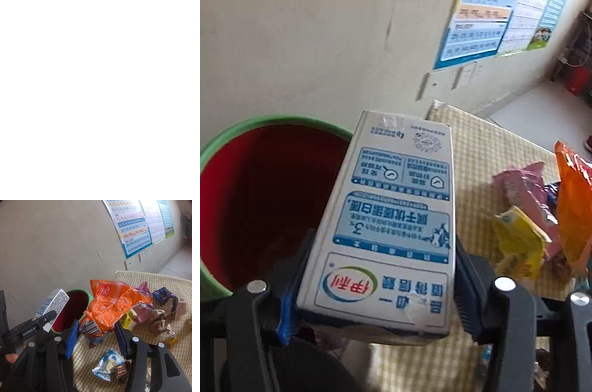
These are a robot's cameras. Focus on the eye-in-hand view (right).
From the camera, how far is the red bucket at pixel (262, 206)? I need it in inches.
15.8in.

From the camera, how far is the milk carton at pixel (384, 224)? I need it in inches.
3.8in.

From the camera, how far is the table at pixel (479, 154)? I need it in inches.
15.6in.

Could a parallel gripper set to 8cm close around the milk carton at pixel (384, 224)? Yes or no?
Yes.

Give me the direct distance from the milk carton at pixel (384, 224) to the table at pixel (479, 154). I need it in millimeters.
338mm.

